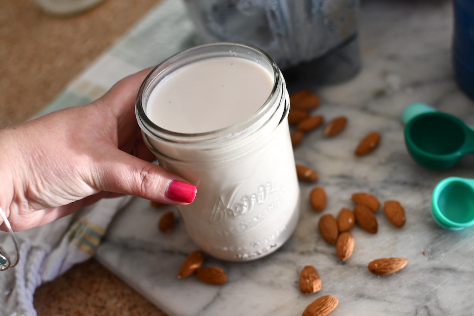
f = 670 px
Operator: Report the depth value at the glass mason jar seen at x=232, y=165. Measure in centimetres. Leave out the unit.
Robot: 35.0
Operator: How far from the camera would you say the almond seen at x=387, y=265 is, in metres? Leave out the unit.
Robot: 0.392
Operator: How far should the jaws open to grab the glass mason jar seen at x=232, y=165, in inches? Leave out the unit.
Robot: 2.8
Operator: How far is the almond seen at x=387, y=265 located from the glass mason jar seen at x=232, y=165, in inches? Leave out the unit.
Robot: 4.5
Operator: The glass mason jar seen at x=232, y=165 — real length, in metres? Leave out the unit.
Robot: 0.120
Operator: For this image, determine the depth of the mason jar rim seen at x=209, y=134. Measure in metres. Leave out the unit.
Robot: 0.332
